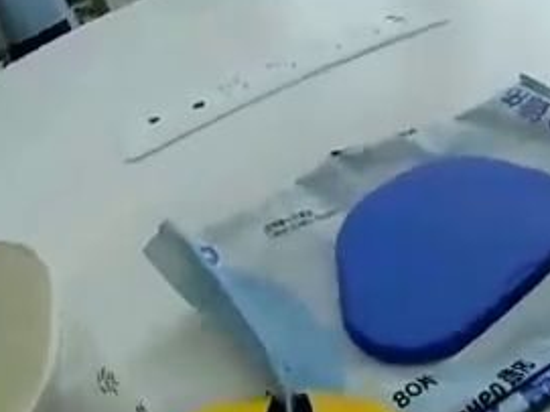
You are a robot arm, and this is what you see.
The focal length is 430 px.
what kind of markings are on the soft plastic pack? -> it has printed text on it, including some chinese characters.
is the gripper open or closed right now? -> it's hard to tell, since too little of the gripper shows at the bottom edge.
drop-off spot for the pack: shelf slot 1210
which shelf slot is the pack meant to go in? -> it's meant to go in shelf slot 1210.
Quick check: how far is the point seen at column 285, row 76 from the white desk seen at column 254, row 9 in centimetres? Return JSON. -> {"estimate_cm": 21.1}
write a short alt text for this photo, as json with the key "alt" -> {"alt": "a soft plastic pack with a blue lid lying on a white surface, with a pale strip behind it"}
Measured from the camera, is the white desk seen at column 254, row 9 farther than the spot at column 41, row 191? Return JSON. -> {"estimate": true}
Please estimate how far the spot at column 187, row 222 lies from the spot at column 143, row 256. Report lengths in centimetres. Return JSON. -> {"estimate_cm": 2.8}
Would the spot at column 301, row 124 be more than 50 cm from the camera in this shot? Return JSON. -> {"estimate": false}
